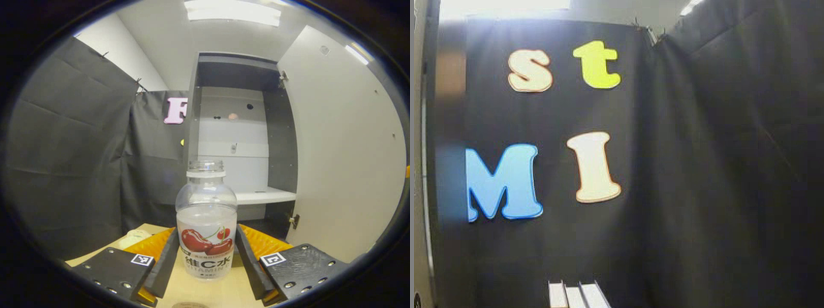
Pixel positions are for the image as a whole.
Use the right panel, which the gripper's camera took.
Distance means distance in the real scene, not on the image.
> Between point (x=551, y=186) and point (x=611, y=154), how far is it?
24.1 cm.
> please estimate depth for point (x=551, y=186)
106.3 cm.
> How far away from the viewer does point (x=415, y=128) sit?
38.6 cm.
